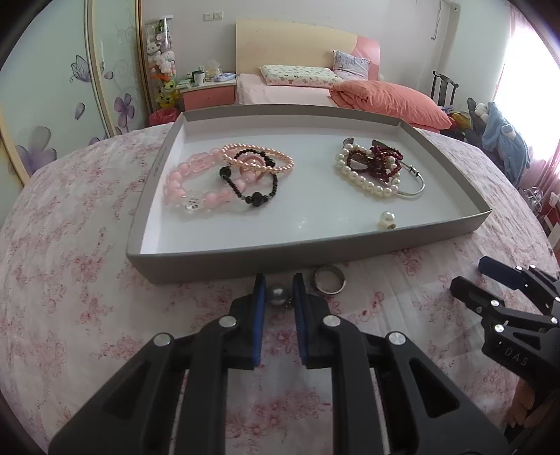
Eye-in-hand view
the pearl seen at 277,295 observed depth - 118 mm.
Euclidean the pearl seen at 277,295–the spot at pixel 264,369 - 43 mm.
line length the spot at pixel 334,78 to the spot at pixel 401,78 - 1330 mm.
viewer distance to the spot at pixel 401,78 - 1872 mm.
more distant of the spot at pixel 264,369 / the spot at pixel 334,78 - The spot at pixel 334,78.
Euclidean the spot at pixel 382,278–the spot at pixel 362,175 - 115 mm.
